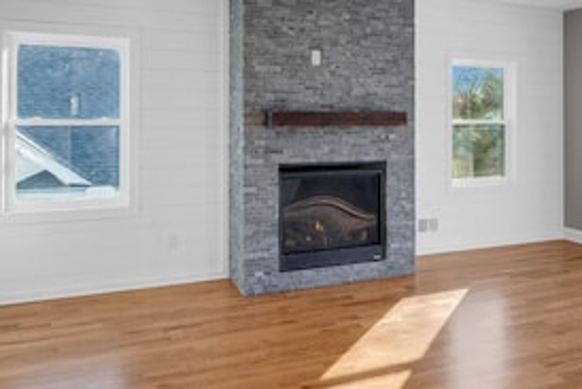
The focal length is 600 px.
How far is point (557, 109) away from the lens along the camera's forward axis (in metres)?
6.42

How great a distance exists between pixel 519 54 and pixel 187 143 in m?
3.68

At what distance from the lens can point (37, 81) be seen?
4.77 m

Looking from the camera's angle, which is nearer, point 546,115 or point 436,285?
point 436,285

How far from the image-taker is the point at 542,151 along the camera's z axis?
6411 millimetres

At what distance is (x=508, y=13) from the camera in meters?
6.04

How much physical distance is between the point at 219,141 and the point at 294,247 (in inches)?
43.3

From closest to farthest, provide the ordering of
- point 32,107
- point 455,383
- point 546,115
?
point 455,383 < point 32,107 < point 546,115

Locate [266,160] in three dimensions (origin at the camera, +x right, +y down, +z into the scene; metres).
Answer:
(-0.17, -0.29, 4.75)

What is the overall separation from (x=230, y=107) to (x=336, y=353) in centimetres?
231

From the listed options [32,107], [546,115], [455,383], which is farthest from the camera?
[546,115]

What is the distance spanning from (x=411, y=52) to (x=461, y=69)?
1.19m

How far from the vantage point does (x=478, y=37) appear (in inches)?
234

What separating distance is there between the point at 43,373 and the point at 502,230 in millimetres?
4559

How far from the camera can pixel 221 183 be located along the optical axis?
5199mm

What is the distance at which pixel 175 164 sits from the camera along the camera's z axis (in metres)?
5.07

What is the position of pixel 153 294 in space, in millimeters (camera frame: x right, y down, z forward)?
(-1025, 735, 4927)

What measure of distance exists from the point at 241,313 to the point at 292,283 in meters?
0.65

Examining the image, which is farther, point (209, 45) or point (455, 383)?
point (209, 45)

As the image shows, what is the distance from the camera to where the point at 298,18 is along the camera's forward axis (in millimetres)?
4664

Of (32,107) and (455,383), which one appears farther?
(32,107)

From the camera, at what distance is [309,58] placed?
15.5ft

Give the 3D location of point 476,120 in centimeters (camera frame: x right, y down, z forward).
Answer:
(200, -80, 612)
